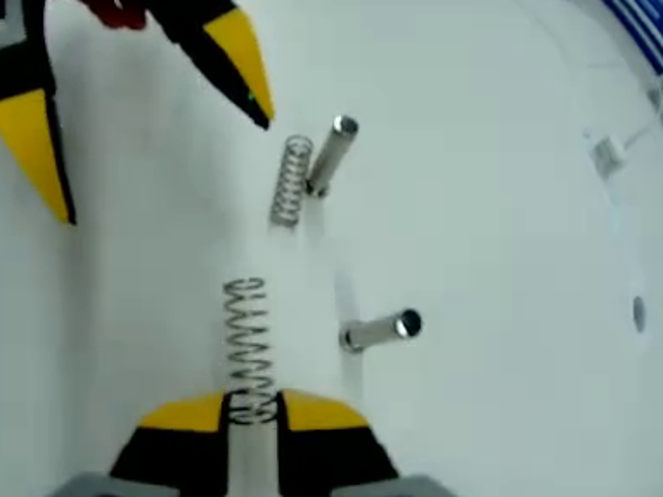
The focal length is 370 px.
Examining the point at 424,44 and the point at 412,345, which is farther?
the point at 424,44

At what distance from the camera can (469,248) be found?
22.9 centimetres

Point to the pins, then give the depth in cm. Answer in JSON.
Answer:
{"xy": [329, 156], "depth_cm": 17.2}

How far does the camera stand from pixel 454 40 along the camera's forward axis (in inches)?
12.51

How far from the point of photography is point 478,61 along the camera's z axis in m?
0.317

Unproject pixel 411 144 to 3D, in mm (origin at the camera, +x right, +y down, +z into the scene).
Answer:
(57, -70, 242)

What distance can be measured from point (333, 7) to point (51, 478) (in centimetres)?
39.9

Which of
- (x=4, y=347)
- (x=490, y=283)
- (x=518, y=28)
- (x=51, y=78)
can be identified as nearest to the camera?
(x=51, y=78)

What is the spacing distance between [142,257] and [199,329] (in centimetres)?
4.7

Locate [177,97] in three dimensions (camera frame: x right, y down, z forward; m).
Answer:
(-0.094, -0.095, 0.201)

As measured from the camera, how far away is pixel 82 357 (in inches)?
5.48

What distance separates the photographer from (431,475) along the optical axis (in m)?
0.174

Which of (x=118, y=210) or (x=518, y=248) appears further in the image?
(x=518, y=248)

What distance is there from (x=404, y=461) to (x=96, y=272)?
7.48 inches

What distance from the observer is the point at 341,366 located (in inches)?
7.06

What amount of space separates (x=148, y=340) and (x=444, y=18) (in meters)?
0.406

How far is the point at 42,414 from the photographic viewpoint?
0.401 feet

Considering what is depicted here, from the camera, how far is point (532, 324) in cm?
22.7
